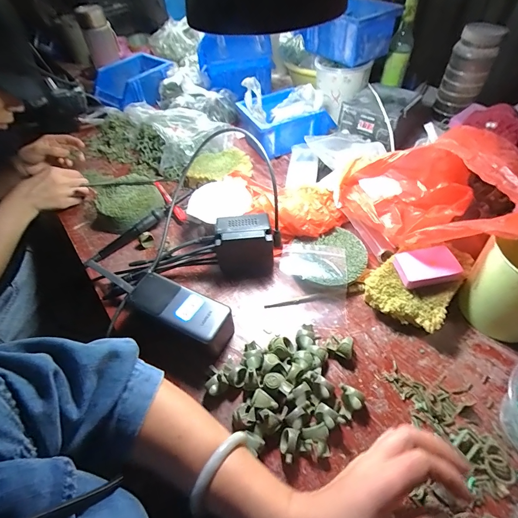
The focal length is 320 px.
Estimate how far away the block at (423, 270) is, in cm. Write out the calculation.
Opposite edges: (397, 272), (458, 261)
Actual size ~ 7.8 cm
Apparent size = sqrt((458 - 397)**2 + (272 - 261)**2) = 62 px
Depth = focal length * actual size / apparent size = 320 * 7.8 / 62 = 40.3 cm
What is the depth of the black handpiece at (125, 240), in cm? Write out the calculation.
Opposite edges: (86, 265), (163, 208)
Actual size ~ 15.4 cm
Apparent size = sqrt((163 - 86)**2 + (265 - 208)**2) = 96 px
Depth = focal length * actual size / apparent size = 320 * 15.4 / 96 = 51.3 cm
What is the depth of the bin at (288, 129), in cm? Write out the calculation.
Opposite edges: (260, 142), (325, 109)
Actual size ~ 15.3 cm
Apparent size = sqrt((325 - 260)**2 + (142 - 109)**2) = 73 px
Depth = focal length * actual size / apparent size = 320 * 15.3 / 73 = 67.1 cm
